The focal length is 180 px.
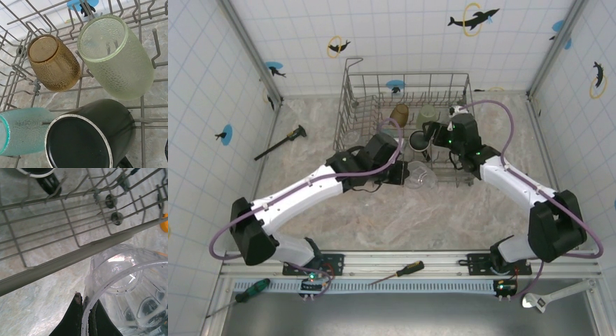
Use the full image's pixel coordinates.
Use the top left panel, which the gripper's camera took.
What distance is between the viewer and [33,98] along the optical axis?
373 mm

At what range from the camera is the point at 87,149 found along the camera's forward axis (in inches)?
7.21

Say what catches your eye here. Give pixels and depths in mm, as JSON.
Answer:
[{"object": "pale green tumbler", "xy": [116, 58], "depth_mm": 183}]

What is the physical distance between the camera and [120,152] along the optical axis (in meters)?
0.191

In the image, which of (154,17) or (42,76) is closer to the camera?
(42,76)

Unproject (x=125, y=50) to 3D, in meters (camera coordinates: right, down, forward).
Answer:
(0.042, -0.033, 0.184)

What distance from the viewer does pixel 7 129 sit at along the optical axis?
0.233m

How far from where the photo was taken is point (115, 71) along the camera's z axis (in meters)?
0.199

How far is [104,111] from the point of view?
21.0 centimetres

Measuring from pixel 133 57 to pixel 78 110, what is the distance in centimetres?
8.3

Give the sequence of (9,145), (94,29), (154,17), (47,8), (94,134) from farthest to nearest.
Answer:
(47,8)
(154,17)
(9,145)
(94,29)
(94,134)

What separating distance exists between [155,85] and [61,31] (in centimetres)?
30.0

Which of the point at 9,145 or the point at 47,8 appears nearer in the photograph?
the point at 9,145

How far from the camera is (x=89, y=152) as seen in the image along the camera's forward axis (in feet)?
0.598

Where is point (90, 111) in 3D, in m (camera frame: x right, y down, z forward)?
(0.007, 0.030, 0.197)

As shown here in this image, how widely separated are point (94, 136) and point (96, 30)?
115 millimetres

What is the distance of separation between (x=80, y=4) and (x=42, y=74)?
30.1 centimetres

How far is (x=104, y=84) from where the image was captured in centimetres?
23.5
